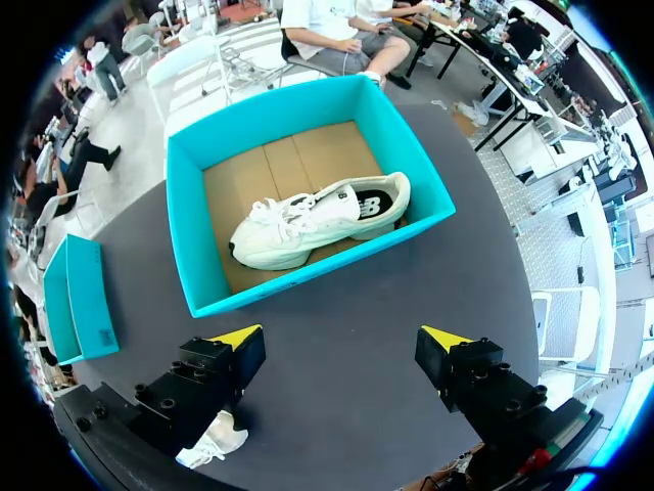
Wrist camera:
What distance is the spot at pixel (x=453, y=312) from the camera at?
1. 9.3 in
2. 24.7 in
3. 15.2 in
3
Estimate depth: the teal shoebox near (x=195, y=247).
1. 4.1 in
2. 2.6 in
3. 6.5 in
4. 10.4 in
4
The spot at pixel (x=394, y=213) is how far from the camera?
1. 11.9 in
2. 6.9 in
1
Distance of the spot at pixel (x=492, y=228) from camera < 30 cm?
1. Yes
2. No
2
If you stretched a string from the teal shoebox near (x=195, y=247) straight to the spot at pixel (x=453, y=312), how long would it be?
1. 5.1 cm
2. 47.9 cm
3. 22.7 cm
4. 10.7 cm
2
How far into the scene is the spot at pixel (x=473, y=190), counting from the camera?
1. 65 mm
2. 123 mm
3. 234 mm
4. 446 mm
4
